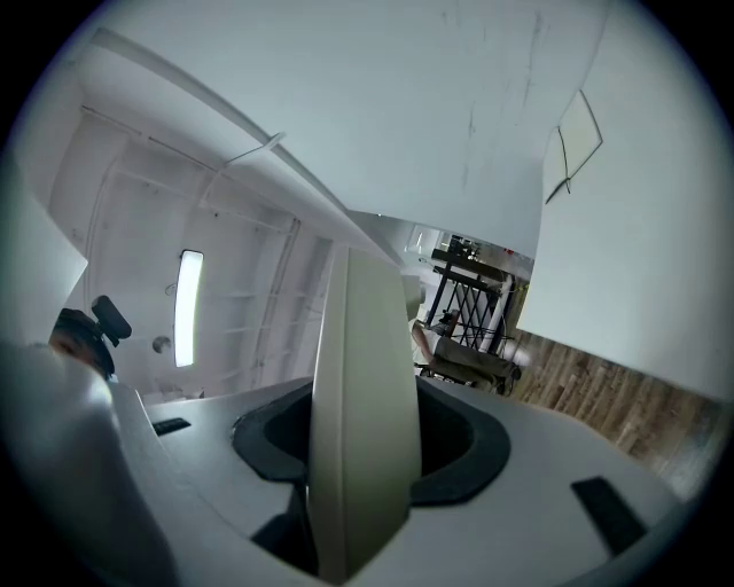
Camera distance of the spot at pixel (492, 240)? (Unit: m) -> 1.21
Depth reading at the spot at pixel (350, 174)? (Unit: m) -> 1.07
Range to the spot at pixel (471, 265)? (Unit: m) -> 2.46
